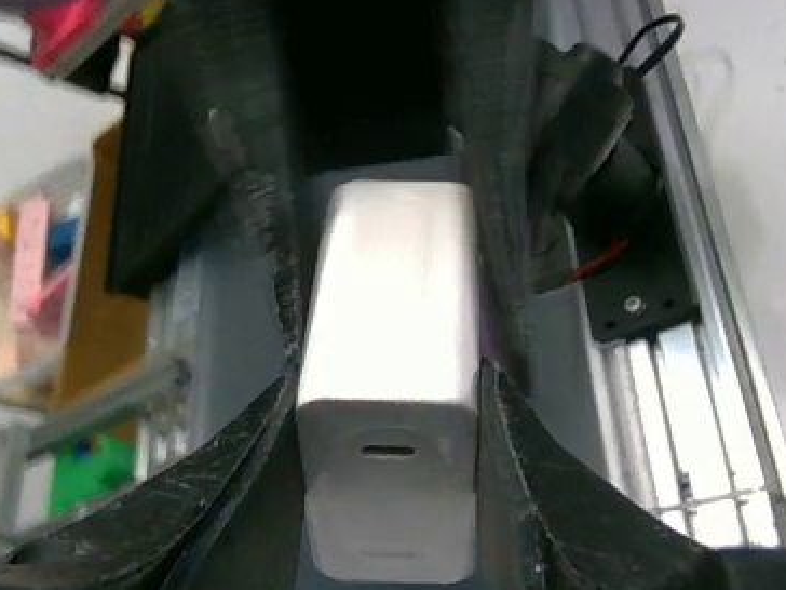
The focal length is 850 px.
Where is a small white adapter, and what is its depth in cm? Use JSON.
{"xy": [391, 359], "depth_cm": 13.5}
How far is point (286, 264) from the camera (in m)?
0.162
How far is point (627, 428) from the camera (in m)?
0.514
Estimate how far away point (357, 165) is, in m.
0.218
